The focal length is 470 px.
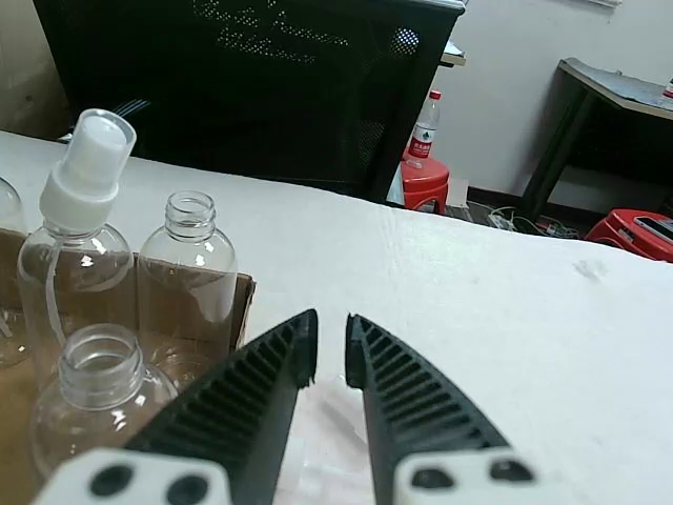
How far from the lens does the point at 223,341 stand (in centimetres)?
24.8

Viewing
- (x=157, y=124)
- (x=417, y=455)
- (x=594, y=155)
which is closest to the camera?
(x=417, y=455)

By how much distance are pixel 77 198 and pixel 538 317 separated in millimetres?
343

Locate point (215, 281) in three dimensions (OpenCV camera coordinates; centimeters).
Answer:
(-5.8, 1.3, 21.5)

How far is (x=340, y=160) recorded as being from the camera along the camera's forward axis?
0.68 m

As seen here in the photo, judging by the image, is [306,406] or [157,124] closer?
[306,406]

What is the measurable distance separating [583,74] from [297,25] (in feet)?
5.70

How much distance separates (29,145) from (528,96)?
83.95 inches

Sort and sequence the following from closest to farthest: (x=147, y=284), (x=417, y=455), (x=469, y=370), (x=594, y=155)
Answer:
(x=417, y=455)
(x=147, y=284)
(x=469, y=370)
(x=594, y=155)

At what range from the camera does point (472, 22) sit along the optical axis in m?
2.00

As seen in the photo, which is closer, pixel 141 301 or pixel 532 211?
pixel 141 301

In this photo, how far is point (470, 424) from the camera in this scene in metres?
0.10

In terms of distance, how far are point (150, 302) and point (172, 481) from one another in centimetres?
16.1

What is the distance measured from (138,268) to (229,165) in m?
0.49

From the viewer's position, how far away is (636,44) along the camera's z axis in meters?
1.99

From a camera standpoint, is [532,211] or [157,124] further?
[532,211]

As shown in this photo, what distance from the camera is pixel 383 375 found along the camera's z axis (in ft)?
0.37

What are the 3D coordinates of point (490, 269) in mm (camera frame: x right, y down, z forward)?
(133, 15, 429)

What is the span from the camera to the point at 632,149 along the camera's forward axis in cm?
207.1

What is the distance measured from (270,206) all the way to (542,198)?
2.06 meters

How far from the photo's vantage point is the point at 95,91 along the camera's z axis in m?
0.60

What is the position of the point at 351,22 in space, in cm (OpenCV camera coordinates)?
(0.9, -25.6, 52.8)

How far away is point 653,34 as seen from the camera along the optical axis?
1967 millimetres
